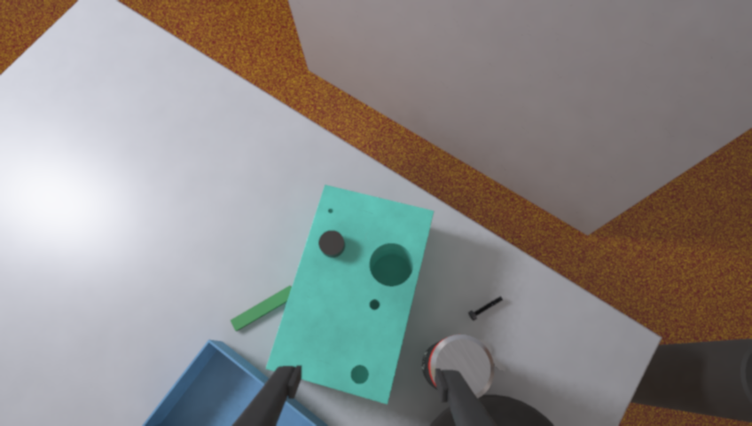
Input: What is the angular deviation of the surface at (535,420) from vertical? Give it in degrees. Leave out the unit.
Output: 30
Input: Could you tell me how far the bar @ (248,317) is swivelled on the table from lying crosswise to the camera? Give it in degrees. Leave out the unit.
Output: 31
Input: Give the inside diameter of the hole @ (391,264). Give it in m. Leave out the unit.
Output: 0.046
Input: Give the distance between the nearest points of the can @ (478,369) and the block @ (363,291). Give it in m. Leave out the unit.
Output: 0.026
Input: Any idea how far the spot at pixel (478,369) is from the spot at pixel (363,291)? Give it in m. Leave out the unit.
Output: 0.143
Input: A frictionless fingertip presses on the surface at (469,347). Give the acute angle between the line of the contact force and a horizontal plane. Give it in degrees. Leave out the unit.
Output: 90
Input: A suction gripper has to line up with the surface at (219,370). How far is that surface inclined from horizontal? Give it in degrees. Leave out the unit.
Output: 0
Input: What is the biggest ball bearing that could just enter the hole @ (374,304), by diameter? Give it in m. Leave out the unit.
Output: 0.011
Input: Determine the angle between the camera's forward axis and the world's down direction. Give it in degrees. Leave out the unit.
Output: 18
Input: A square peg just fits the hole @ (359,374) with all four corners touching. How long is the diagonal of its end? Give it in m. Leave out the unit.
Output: 0.018
